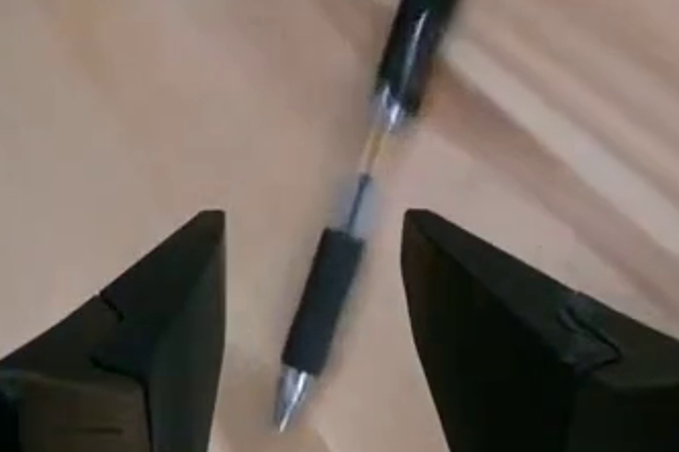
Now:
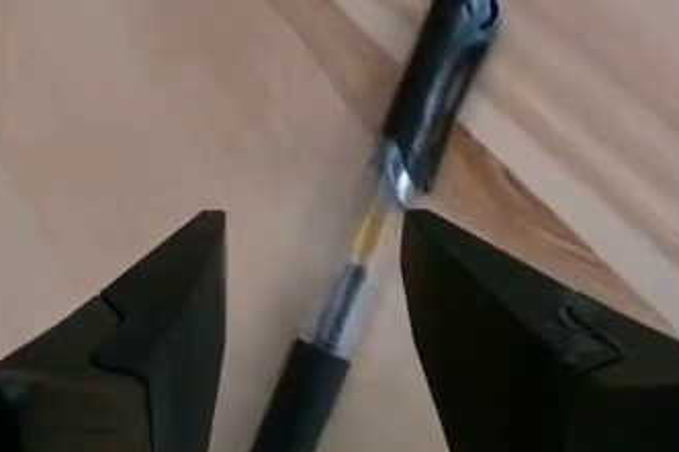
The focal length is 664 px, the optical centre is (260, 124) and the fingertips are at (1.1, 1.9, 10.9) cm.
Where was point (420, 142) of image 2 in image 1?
[404, 78]
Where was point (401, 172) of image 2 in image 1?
[393, 104]
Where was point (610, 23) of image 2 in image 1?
out of view
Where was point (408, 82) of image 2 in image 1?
[394, 34]
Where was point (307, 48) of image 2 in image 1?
[325, 13]
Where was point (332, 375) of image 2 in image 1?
[351, 253]
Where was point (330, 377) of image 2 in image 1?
[349, 255]
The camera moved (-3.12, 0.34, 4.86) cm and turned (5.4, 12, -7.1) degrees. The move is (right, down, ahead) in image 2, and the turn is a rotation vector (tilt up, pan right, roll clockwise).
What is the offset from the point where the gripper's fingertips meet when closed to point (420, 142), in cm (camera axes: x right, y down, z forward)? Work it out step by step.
Same point in image 1: (404, 78)
Lens distortion: small
Corrected for the turn = (404, 78) rotated by (-5.4, -12, 7.1) degrees = (264, 150)
Disparity in x = 264 - 420 = -156 px
Pixels from centre = 264 - 260 = 4 px
Depth = (focal length · move right - pixels from centre · move ahead) / disparity = (664 · (-3.12) - 4 · 4.86) / (-156) = (-2071.68 - 19.44) / (-156) = -2091.12 / (-156) = 13.4 cm
Right of the camera = (x - centre x) · depth / focal length = (420 - 260) · 13.4 / 664 = 3.2 cm
Down from the camera = (y - centre y) · depth / focal length = (142 - 124) · 13.4 / 664 = 0.4 cm
Offset = (right, down, depth) - fingertips = (3.2, 0.4, 13.4) - (1.1, 1.9, 10.9) = (2.1, -1.5, 2.5) cm
If I closed now, would that point be between the fingertips? no
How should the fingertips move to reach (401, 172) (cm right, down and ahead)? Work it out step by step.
Same point in image 1: (393, 104)
Lens distortion: small
Corrected for the turn = (393, 104) rotated by (-5.4, -12, 7.1) degrees = (250, 174)
Disparity in x = 250 - 401 = -151 px
Pixels from centre = 250 - 260 = -10 px
Depth = (focal length · move right - pixels from centre · move ahead) / disparity = (664 · (-3.12) - (-10) · 4.86) / (-151) = (-2071.68 - (-48.6)) / (-151) = -2023.08 / (-151) = 13.4 cm
Right of the camera = (x - centre x) · depth / focal length = (401 - 260) · 13.4 / 664 = 2.8 cm
Down from the camera = (y - centre y) · depth / focal length = (172 - 124) · 13.4 / 664 = 1.0 cm
Offset = (right, down, depth) - fingertips = (2.8, 1.0, 13.4) - (1.1, 1.9, 10.9) = (1.7, -0.9, 2.5) cm
If I closed now, would that point be between the fingertips? no
